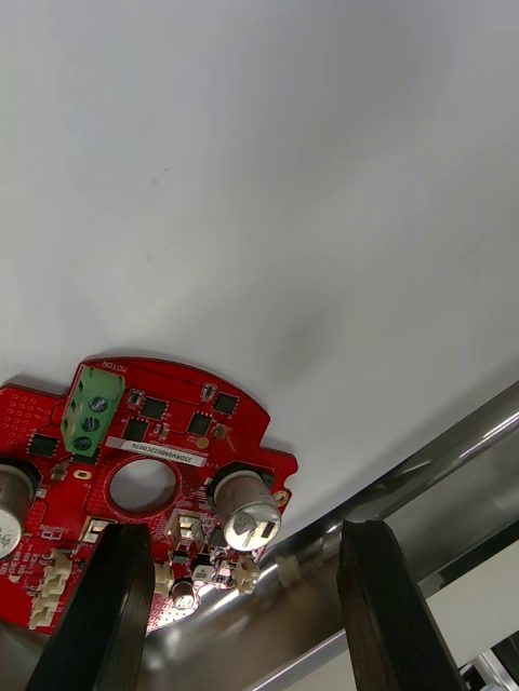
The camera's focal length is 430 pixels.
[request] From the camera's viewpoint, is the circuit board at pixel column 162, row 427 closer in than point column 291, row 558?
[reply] yes
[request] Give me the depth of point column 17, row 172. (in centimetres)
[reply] about 8.5 centimetres
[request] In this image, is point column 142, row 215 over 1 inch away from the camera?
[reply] yes
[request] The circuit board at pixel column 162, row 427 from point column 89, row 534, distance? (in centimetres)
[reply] about 3.8 centimetres
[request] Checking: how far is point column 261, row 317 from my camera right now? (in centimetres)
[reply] about 11.0 centimetres
